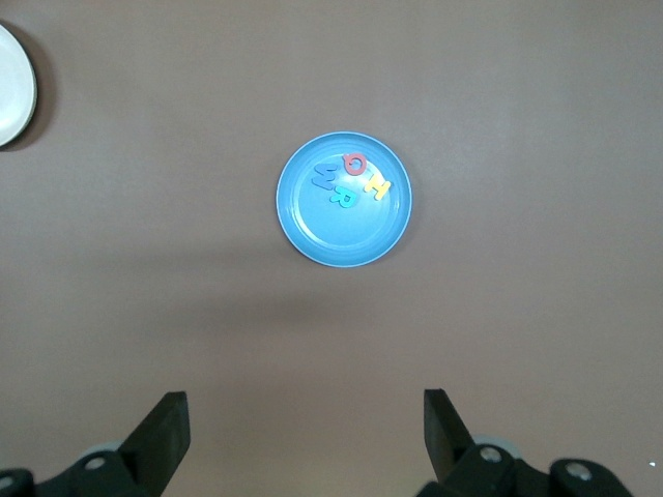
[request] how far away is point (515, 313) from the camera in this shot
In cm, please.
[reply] 61.0 centimetres
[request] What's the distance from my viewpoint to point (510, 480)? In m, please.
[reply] 0.096 metres
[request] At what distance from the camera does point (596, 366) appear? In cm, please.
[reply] 61.2 centimetres
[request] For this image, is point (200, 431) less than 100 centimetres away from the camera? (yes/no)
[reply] yes
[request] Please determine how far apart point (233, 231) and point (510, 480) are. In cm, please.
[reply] 57.3 centimetres
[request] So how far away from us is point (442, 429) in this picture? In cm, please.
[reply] 12.1 centimetres
